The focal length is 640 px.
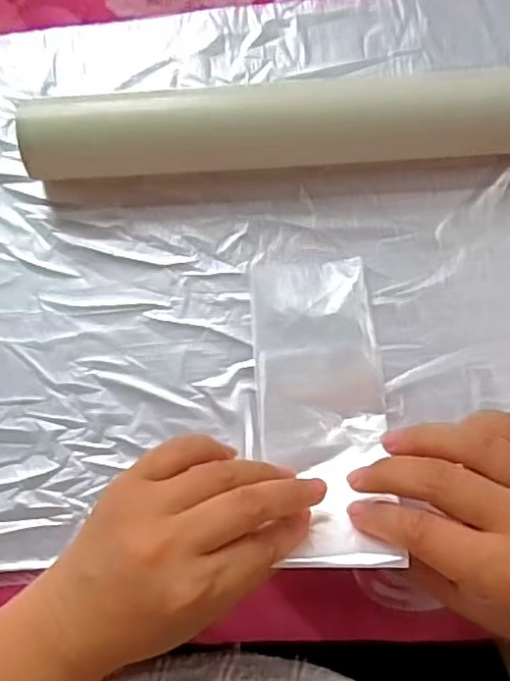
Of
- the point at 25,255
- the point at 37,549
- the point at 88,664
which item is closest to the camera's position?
the point at 88,664

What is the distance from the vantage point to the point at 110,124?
333mm

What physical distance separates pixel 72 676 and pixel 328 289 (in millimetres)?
214

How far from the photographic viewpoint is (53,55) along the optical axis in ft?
1.197

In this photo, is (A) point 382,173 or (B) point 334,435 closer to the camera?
(B) point 334,435

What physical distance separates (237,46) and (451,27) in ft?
0.377

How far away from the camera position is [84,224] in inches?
13.52

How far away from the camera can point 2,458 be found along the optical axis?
319 mm

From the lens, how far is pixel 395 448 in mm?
272

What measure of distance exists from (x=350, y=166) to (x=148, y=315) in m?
0.134

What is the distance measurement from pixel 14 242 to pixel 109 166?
0.066m

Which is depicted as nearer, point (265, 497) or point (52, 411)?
point (265, 497)

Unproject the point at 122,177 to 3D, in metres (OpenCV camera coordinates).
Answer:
(-0.071, -0.085, 0.341)

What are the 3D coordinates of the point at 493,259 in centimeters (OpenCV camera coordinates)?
(12.2, -4.0, 34.0)

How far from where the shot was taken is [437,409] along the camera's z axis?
322 millimetres

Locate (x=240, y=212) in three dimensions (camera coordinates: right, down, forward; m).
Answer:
(-0.008, -0.067, 0.345)

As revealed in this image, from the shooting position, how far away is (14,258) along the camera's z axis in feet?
1.119

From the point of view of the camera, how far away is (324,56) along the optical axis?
363mm

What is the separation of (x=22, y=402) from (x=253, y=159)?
17.7 cm

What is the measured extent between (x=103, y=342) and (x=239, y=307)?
0.074 metres

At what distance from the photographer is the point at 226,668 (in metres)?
0.320

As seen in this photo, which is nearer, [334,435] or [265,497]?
[265,497]

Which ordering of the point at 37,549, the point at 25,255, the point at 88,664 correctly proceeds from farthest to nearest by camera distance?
the point at 25,255
the point at 37,549
the point at 88,664
